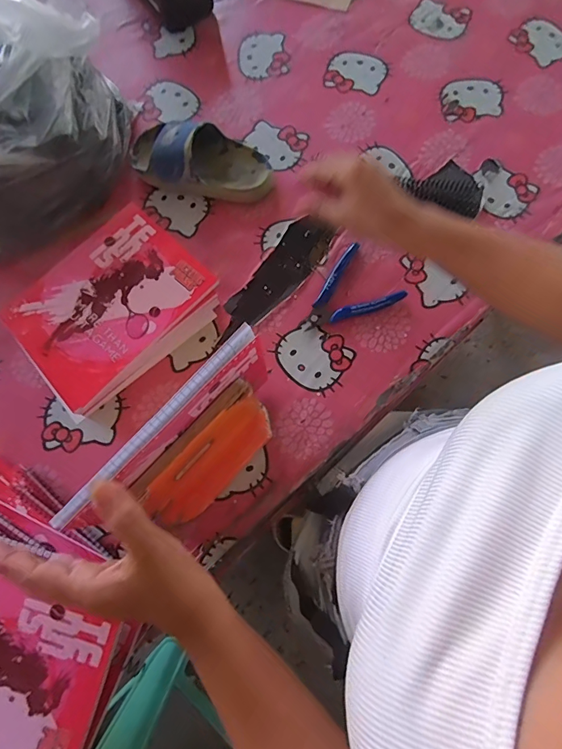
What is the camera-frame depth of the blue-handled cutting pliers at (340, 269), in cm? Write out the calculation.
Edges: (301, 327), (406, 293)
Actual span across the line of sight: about 12.7 cm
Apparent span = sqrt((406 - 301)^2 + (327 - 293)^2) = 110 px
Focal length: about 420 px
Depth = focal length * actual span / apparent span = 420 * 12.7 / 110 = 48.5 cm
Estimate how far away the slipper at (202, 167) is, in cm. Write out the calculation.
Edges: (132, 149), (273, 172)
Actual span across the line of sight: about 17.5 cm
Apparent span = sqrt((273 - 132)^2 + (172 - 149)^2) = 143 px
Depth = focal length * actual span / apparent span = 420 * 17.5 / 143 = 51.4 cm
